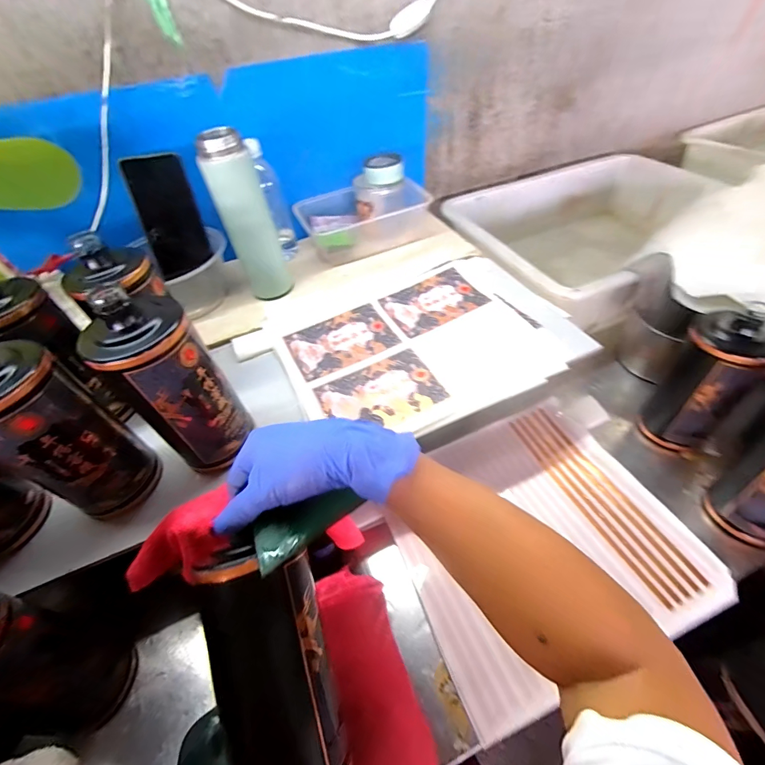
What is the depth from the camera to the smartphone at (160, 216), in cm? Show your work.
Edges: (146, 155), (191, 271)
Real size across the line of sight ≈ 17.9 cm
Size in the image = √((191 - 146)² + (271 - 155)²) = 124 px
Focal length ≈ 370 px
Distance from the camera = focal length × real size / size in the image = 370 × 17.9 / 124 = 53.4 cm
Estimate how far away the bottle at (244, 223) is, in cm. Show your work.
Edges: (210, 128), (280, 298)
Real size across the line of sight ≈ 24.4 cm
Size in the image = √((280 - 210)² + (298 - 128)²) = 184 px
Distance from the camera = focal length × real size / size in the image = 370 × 24.4 / 184 = 49.1 cm
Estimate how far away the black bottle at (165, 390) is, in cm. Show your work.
Edges: (89, 291), (242, 444)
Real size across the line of sight ≈ 19.8 cm
Size in the image = √((242 - 89)² + (444 - 291)²) = 216 px
Distance from the camera = focal length × real size / size in the image = 370 × 19.8 / 216 = 33.9 cm
